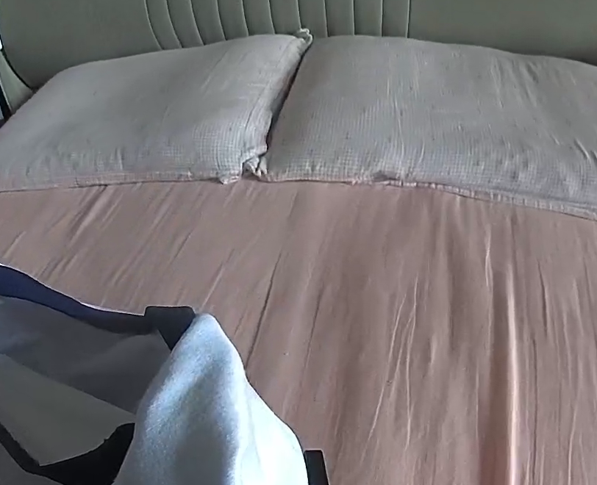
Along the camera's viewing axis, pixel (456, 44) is 80 centimeters out.
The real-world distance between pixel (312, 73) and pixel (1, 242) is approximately 56 centimeters.
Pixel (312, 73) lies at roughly 73 centimeters from the camera.
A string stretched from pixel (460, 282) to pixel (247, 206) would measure 27 centimeters.
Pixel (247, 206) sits 57 centimeters from the camera.
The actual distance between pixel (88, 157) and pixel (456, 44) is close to 69 centimeters.
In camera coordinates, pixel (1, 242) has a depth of 59 centimeters.
